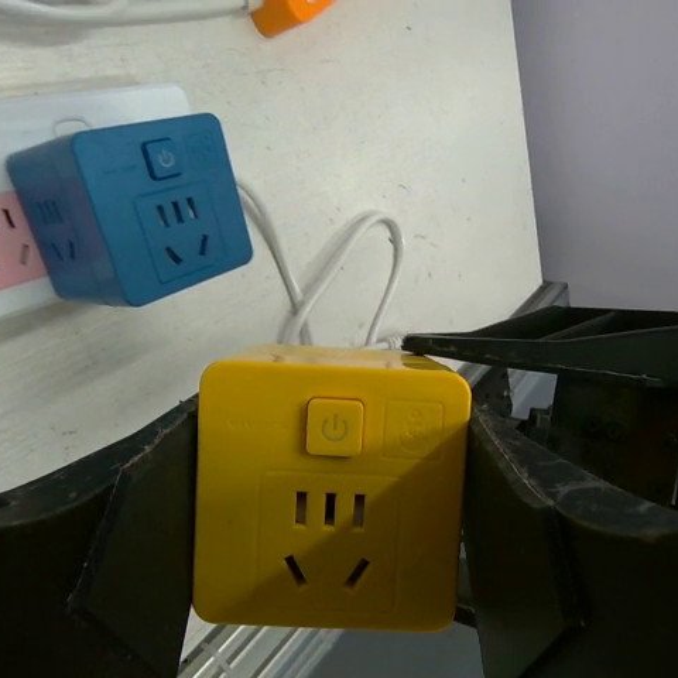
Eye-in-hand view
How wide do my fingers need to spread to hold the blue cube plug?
3.1 inches
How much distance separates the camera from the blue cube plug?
7.3 inches
